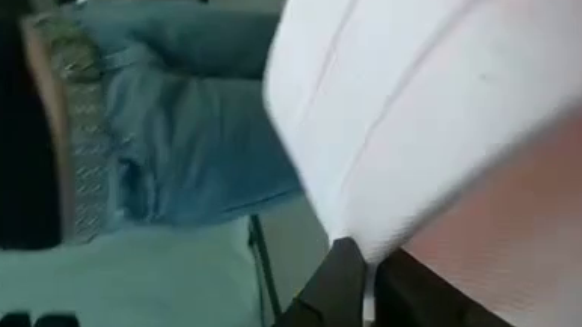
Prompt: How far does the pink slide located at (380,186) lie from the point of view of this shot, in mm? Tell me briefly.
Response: It's about 111 mm away.

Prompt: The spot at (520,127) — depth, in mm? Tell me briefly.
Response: Close to 91 mm.

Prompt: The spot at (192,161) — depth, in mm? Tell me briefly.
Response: The spot at (192,161) sits about 593 mm away.

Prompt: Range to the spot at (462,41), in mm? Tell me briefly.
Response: Approximately 100 mm.

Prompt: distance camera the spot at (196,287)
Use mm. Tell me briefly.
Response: It's 2120 mm away.

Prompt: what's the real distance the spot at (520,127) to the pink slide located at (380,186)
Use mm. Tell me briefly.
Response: I get 33 mm.

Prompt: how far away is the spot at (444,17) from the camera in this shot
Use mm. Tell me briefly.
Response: About 103 mm from the camera.

